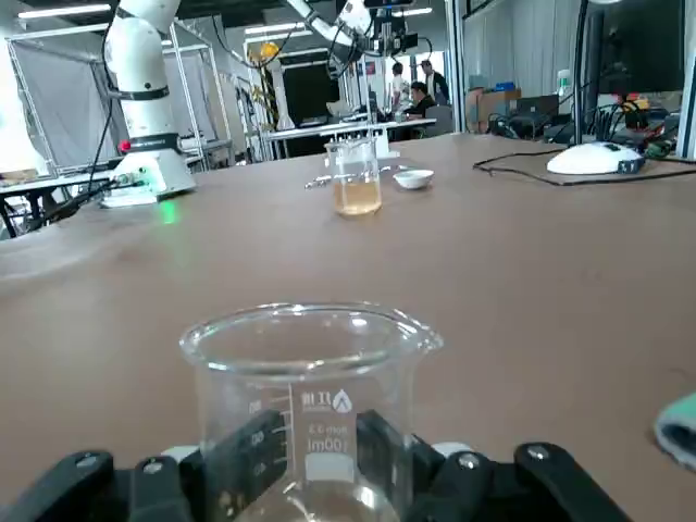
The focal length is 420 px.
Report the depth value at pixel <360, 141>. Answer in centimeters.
60.6 centimetres.
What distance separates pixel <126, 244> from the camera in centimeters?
63.1 centimetres.
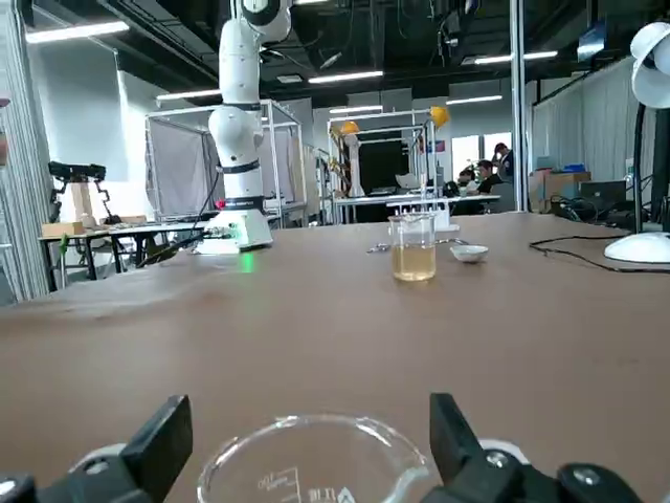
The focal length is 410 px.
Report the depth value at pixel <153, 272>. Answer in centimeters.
90.5 centimetres.
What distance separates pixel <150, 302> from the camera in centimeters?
63.3 centimetres.
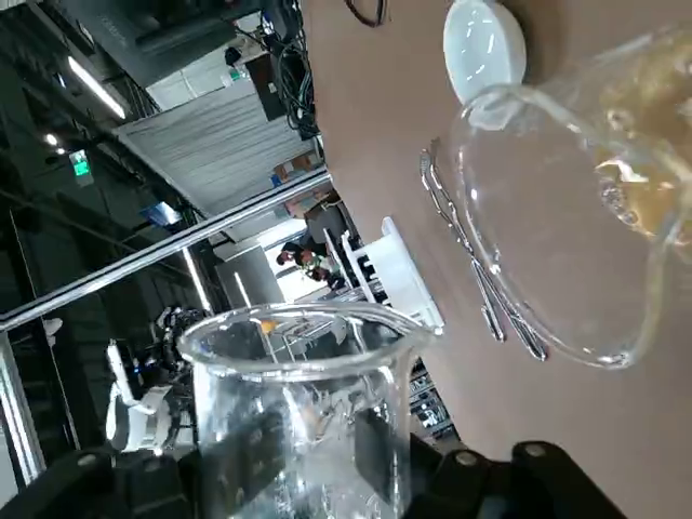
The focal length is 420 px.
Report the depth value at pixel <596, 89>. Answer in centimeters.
19.7 centimetres.
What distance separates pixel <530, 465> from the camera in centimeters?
9.4 centimetres.
